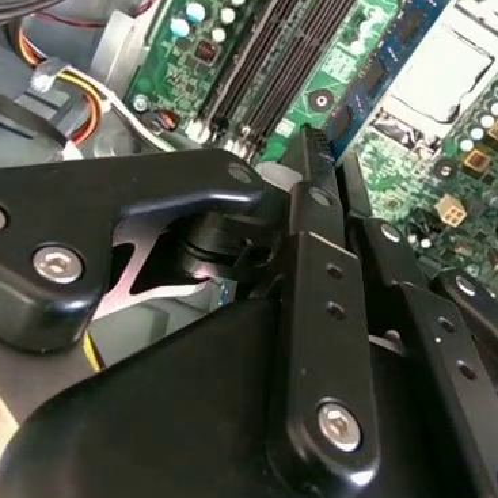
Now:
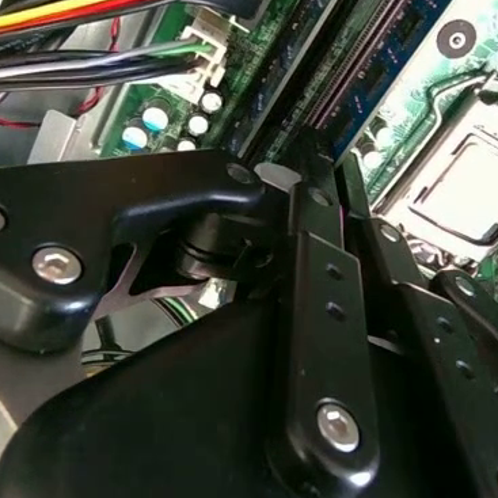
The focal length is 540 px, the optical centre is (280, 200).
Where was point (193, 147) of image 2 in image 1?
[223, 34]
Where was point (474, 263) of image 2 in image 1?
[439, 141]
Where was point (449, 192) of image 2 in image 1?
[418, 77]
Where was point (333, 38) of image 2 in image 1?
out of view
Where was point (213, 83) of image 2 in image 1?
out of view
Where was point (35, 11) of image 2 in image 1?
out of view
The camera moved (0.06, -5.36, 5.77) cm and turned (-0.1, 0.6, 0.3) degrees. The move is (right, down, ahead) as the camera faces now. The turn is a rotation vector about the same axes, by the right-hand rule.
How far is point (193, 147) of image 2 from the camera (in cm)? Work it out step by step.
In image 1: (223, 34)
Lens distortion: small
Without the rotation = (223, 34) rotated by (0.1, -0.6, -0.3) degrees = (216, 33)
Parallax in y = 33 - 147 = -114 px
Pixels from centre = 33 - 200 = -167 px
Depth = (focal length * move down - pixels from centre * move ahead) / parallax = (540 * (-5.36) - (-167) * 5.77) / (-114) = (-2894.4 - (-963.59)) / (-114) = -1930.81 / (-114) = 16.9 cm
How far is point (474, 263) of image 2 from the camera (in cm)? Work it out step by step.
In image 1: (439, 141)
Lens distortion: small
Without the rotation = (439, 141) rotated by (0.1, -0.6, -0.3) degrees = (433, 139)
Parallax in y = 139 - 263 = -124 px
Pixels from centre = 139 - 200 = -61 px
Depth = (focal length * move down - pixels from centre * move ahead) / parallax = (540 * (-5.36) - (-61) * 5.77) / (-124) = (-2894.4 - (-351.97)) / (-124) = -2542.43 / (-124) = 20.5 cm
